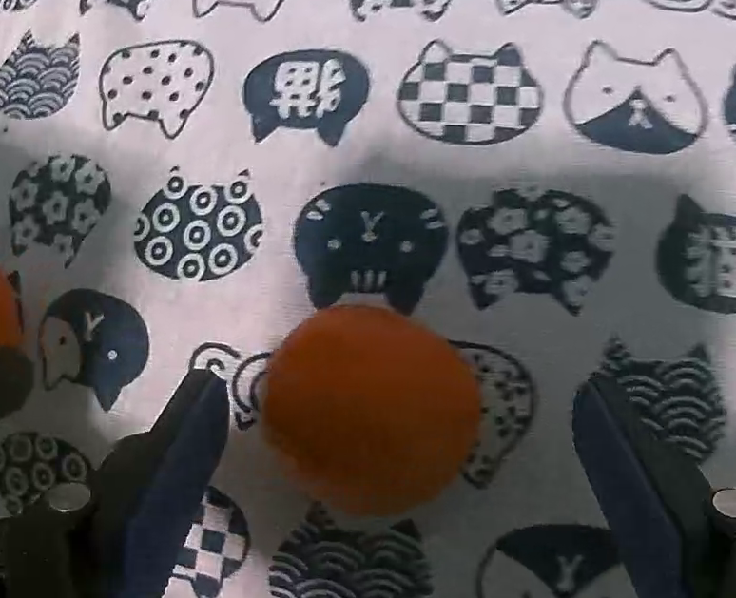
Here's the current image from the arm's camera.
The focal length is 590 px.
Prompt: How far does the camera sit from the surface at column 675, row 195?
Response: around 0.14 meters

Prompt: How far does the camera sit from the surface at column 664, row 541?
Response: around 0.07 meters

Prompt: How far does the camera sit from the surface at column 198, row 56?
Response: around 0.17 meters

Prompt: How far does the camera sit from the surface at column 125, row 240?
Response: around 0.17 meters

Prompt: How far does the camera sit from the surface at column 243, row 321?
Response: around 0.16 meters

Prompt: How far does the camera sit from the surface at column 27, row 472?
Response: around 0.16 meters

